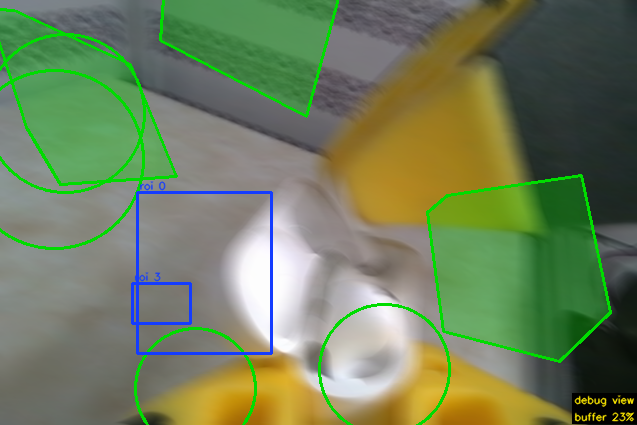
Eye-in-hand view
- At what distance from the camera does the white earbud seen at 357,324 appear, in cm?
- about 7.5 centimetres
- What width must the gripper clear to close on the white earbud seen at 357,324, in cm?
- about 1.4 centimetres
